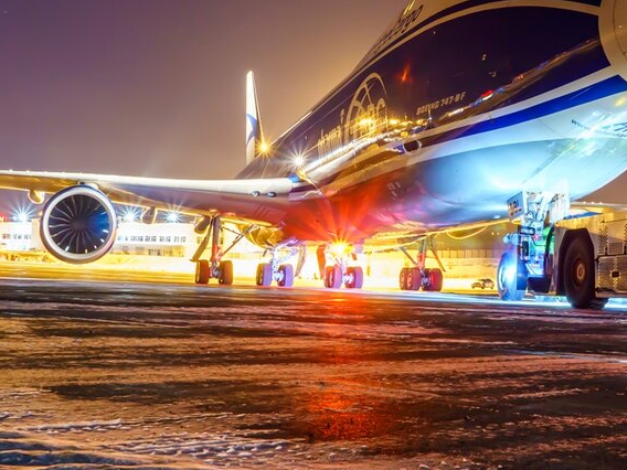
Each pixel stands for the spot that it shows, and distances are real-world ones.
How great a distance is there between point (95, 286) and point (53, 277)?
9.80m

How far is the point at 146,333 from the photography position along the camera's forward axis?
760 centimetres

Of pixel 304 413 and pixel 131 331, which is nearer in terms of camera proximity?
pixel 304 413

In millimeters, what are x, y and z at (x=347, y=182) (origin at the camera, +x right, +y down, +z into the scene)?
(812, -1252, 20430)

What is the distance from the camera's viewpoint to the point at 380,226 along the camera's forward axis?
20814 millimetres

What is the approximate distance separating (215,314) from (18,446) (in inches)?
296

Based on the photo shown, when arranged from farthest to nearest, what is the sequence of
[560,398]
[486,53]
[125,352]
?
[486,53] → [125,352] → [560,398]

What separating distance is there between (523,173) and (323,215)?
8076 millimetres

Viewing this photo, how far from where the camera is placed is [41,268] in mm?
50022

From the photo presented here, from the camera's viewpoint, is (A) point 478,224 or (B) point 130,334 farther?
(A) point 478,224

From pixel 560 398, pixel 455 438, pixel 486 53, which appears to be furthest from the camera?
pixel 486 53

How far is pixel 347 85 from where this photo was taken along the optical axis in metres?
21.2

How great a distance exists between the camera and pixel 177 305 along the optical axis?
40.7ft

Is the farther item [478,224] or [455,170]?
[478,224]

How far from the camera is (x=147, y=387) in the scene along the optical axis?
4.41 metres

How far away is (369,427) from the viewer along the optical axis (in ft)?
11.3

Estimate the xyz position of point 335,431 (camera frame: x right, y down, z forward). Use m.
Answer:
(0.09, 0.74, 3.35)

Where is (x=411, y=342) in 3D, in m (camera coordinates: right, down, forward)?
(0.83, 0.90, 7.31)

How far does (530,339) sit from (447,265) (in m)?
54.7

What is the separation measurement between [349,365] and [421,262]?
22.5 m

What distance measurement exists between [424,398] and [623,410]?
93 centimetres

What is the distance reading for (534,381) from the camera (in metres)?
4.99

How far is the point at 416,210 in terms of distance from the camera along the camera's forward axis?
1846cm
